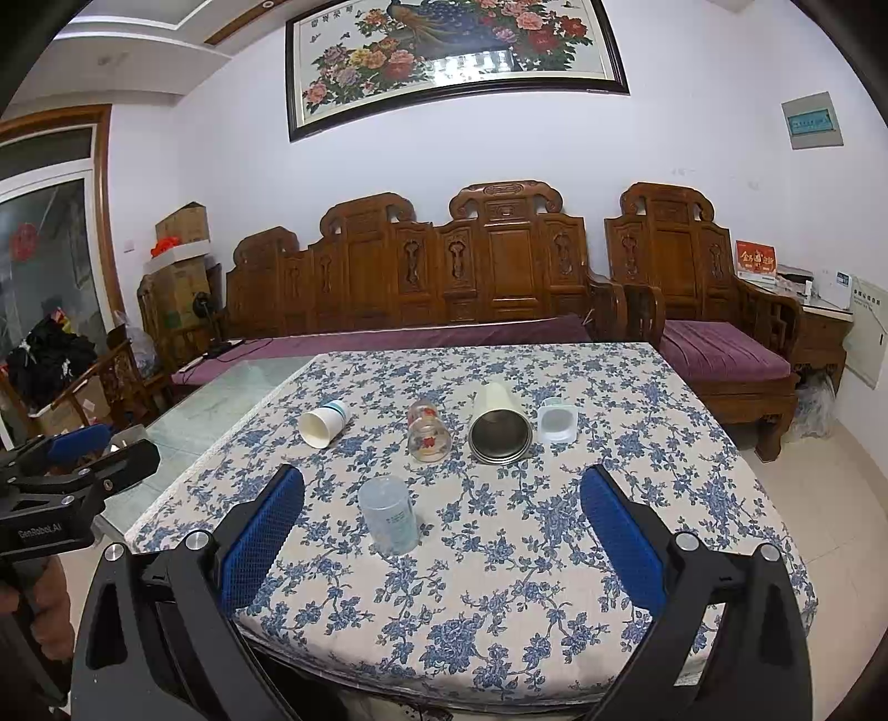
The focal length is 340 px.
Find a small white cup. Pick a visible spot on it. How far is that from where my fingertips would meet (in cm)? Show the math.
Where the fingertips would meet: pixel (445, 467), depth ≈ 12.9 cm
Small white cup: pixel (322, 424), depth ≈ 55.2 cm
Ahead = object depth - fingertip depth = 55.2 - 12.9 = 42.3 cm
Right of the fingertips ≈ -20.5 cm
Down from the fingertips ≈ 5.0 cm
Distance = √(ahead² + right² + down²) = √(42.3² + (-20.5)² + 5.0²) = 47.3 cm
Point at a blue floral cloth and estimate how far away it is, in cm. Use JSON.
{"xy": [510, 607], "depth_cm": 27.4}
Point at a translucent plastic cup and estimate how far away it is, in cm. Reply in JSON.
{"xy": [383, 497], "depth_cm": 34.0}
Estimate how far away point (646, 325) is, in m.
0.98
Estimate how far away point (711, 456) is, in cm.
39.6
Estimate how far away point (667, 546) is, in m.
0.06
